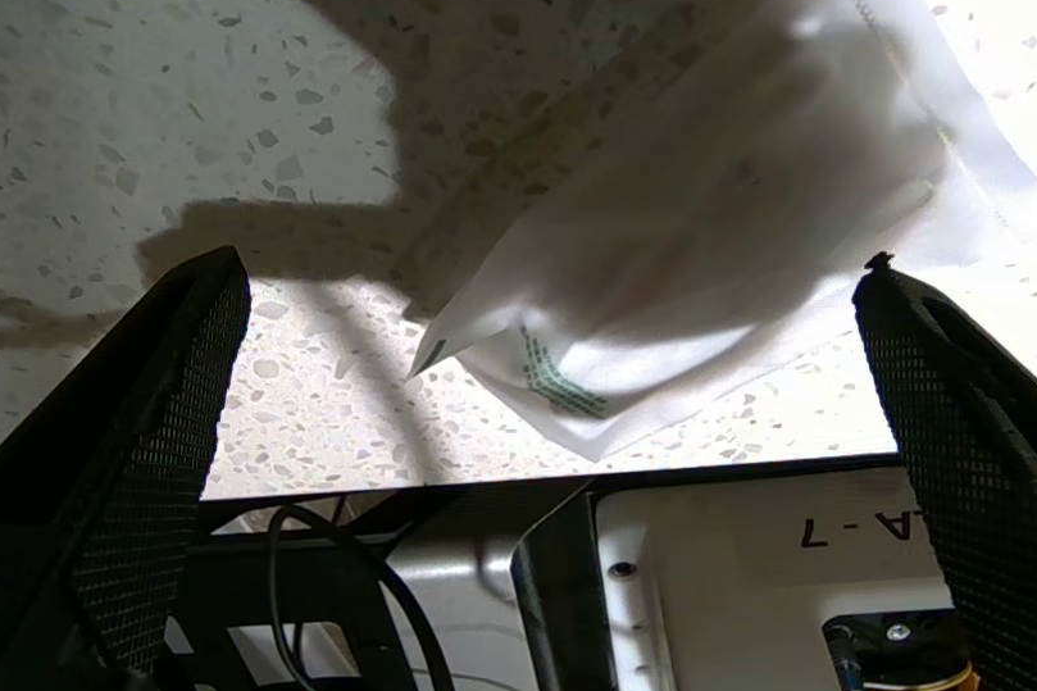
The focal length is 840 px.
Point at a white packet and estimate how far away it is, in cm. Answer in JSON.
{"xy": [819, 154], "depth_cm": 13.0}
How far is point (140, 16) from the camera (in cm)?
11.6
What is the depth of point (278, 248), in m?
0.15
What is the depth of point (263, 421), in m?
0.19
